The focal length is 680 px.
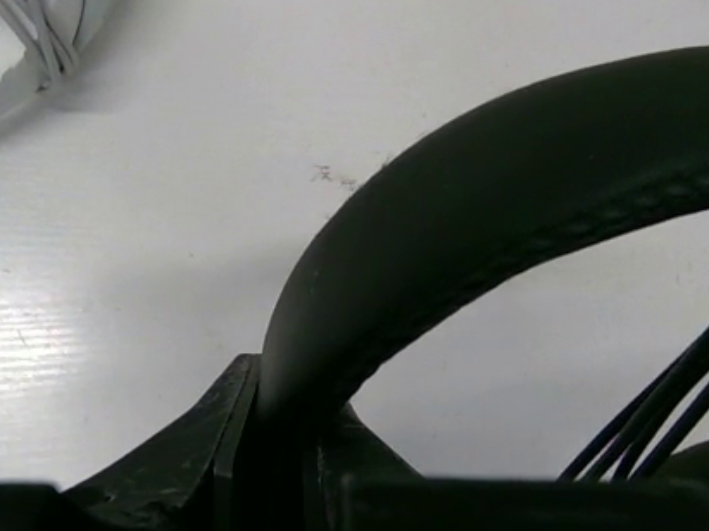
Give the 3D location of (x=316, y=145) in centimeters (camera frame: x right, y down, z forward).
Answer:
(-2.1, -6.6, 37.7)

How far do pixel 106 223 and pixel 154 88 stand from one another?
2.94 inches

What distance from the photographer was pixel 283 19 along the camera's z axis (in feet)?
1.237

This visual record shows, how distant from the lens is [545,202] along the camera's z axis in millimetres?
82

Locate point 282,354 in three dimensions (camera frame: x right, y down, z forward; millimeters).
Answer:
(-11, 14, 102)

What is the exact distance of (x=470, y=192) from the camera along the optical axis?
8.6 cm

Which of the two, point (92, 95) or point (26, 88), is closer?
point (26, 88)

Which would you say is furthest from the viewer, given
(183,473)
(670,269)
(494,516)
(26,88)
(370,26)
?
(670,269)

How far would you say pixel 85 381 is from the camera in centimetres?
32.2

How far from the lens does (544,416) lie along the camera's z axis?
1.353 feet

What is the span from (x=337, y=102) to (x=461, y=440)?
205 mm

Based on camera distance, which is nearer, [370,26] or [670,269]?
[370,26]

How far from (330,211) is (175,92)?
10.3 centimetres

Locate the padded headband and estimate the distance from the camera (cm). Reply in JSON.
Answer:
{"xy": [570, 174], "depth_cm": 8.2}

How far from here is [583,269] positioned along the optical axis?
432 millimetres

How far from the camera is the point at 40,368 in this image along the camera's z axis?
0.316 metres

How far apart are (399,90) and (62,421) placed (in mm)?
256

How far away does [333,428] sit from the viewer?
0.104 meters
